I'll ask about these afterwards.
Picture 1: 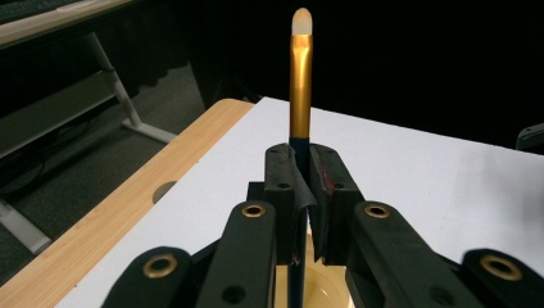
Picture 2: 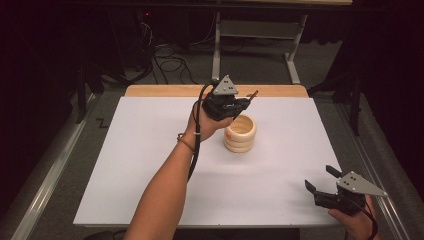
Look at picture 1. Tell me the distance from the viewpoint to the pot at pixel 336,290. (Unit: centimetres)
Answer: Roughly 23.3 centimeters.
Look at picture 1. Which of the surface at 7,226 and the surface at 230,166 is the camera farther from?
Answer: That would be the surface at 7,226.
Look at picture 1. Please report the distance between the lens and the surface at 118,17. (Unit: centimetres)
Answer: Close to 96.6 centimeters.
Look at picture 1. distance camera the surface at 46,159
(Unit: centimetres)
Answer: About 159.5 centimeters from the camera.
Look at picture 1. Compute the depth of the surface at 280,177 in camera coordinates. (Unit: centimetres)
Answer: It's 8.4 centimeters away.
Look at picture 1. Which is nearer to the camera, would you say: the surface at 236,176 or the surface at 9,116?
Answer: The surface at 236,176 is nearer the lens.
